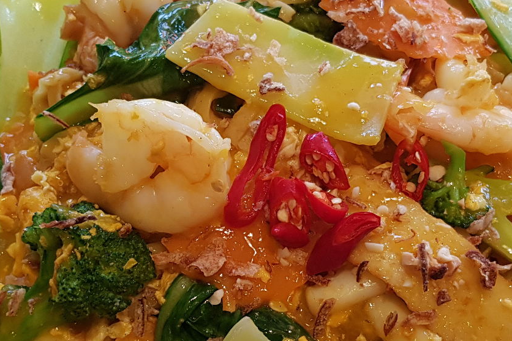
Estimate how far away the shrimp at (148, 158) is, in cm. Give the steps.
Edges: (66, 163), (231, 163)
Actual size ≈ 5.1 cm
Size in the image = 231 - 66 = 165 px
Focal length ≈ 880 px
Depth = focal length * actual size / size in the image = 880 * 5.1 / 165 = 27.2 cm
